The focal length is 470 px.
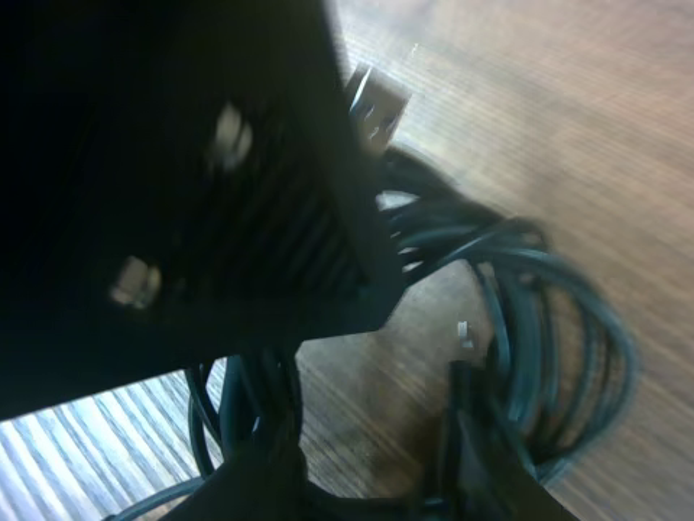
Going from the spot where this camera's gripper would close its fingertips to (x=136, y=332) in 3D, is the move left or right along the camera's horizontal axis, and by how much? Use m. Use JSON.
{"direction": "left", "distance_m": 0.032}

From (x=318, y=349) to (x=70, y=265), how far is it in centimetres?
12.3

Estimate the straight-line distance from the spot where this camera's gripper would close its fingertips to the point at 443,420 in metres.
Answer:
0.06

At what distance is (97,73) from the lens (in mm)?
42

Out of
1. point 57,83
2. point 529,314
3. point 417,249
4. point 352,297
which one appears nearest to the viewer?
point 57,83

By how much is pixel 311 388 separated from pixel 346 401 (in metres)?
0.01

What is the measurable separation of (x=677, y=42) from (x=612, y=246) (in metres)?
0.09

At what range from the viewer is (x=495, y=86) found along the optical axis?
0.609 feet

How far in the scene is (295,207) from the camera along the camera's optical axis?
0.07 metres

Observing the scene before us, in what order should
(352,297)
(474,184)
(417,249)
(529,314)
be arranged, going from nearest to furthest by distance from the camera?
1. (352,297)
2. (417,249)
3. (529,314)
4. (474,184)

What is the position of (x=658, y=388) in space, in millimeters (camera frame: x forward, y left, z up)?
(134, -93, -38)

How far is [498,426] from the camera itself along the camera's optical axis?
0.449 ft

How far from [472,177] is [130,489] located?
0.543 feet

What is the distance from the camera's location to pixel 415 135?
18.7cm

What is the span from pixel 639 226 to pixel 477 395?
7.9 centimetres

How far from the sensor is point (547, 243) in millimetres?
158

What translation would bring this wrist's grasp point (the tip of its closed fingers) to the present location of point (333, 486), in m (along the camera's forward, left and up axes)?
(0.054, 0.010, -0.037)

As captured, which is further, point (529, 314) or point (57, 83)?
point (529, 314)

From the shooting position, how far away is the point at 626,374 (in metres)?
0.14

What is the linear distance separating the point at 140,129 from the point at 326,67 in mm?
26

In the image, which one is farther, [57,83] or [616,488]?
[616,488]

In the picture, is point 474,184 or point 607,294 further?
point 474,184

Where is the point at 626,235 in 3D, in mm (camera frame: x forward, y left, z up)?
(151, -94, 8)

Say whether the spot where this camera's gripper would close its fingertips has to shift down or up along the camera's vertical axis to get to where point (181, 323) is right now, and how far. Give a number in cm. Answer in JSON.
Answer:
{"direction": "up", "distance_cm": 2.6}

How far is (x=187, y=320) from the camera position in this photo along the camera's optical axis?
0.217ft

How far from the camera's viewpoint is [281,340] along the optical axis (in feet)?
0.27

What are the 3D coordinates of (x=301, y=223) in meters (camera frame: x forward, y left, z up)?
(0.075, 0.007, 0.006)
